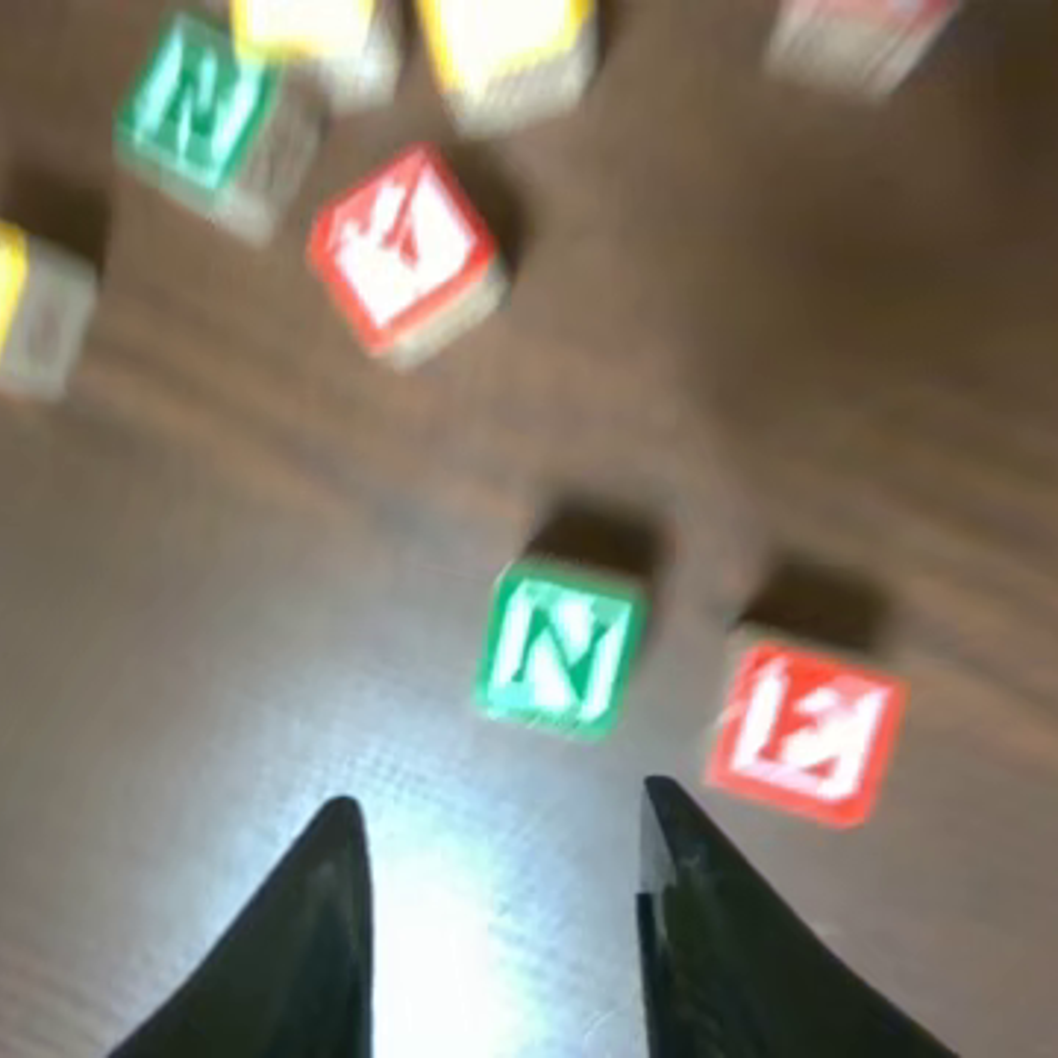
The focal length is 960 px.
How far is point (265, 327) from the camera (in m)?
0.233
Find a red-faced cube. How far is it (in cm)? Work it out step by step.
Pixel: (812, 715)
Edges: (727, 706), (889, 760)
Apparent size = √((889 − 727)² + (760 − 706)²) = 171 px
Real size ≈ 3.3 cm
Depth = focal length × real size ÷ apparent size = 960 × 3.3 ÷ 171 = 18.5 cm
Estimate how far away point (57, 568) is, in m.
0.242
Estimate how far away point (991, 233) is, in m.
0.209
